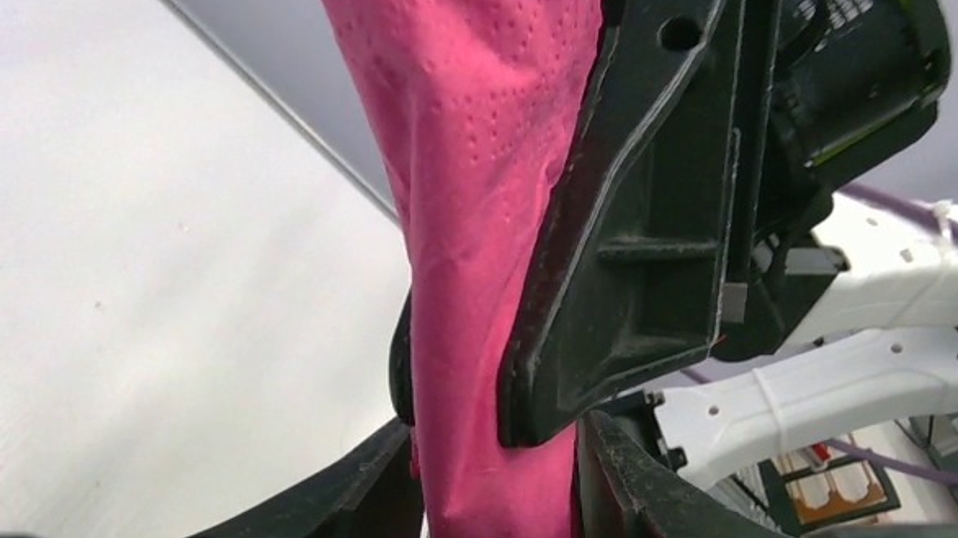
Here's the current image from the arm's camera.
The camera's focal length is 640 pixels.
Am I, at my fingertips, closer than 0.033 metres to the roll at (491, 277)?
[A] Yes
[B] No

[B]

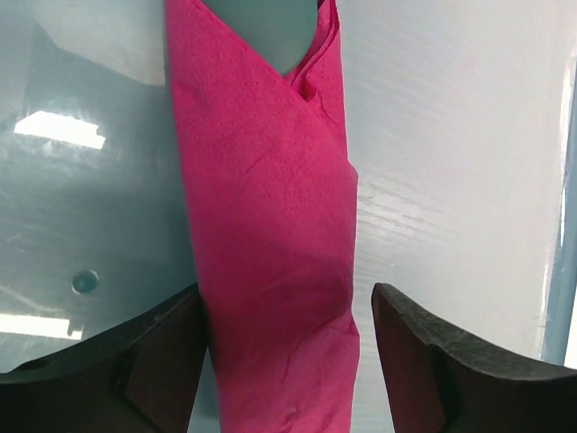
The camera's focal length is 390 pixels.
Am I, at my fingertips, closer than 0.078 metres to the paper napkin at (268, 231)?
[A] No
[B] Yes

[B]

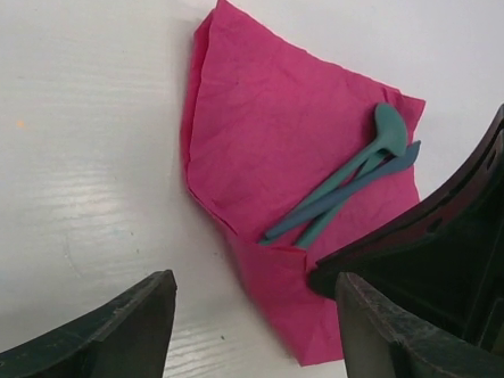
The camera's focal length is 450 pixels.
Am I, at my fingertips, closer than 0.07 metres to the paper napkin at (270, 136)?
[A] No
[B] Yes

[A]

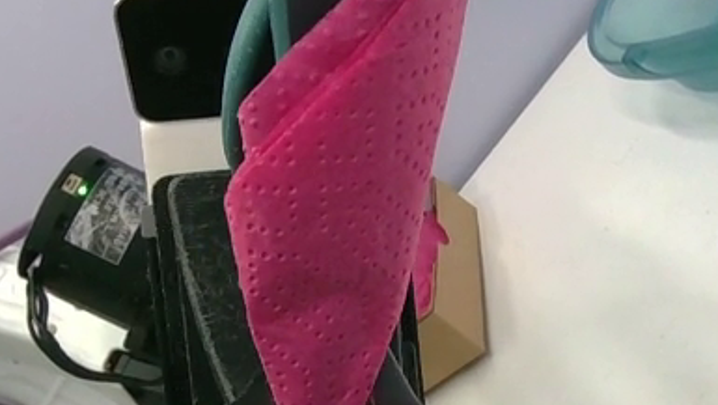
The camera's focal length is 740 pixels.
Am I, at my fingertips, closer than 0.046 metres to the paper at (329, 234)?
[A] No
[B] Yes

[A]

